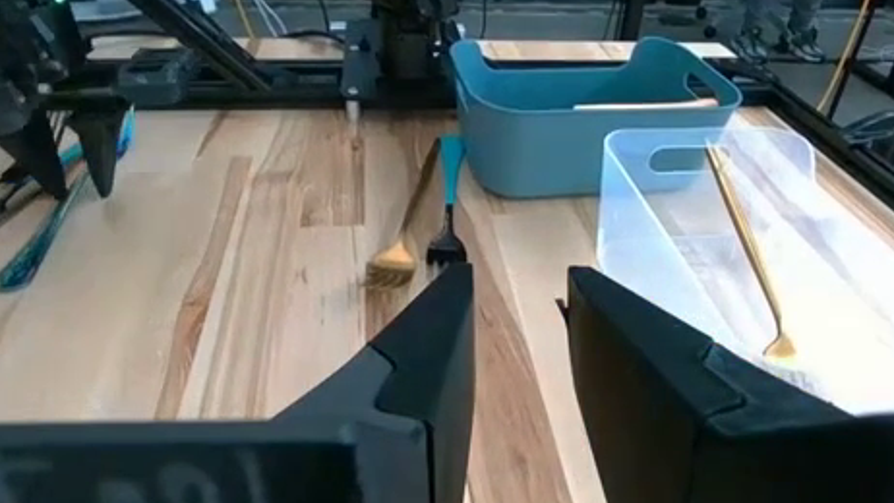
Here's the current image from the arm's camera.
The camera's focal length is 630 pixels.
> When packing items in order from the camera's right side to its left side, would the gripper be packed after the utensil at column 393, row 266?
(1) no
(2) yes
1
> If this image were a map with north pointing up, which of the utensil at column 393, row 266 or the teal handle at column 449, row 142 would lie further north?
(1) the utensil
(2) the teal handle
2
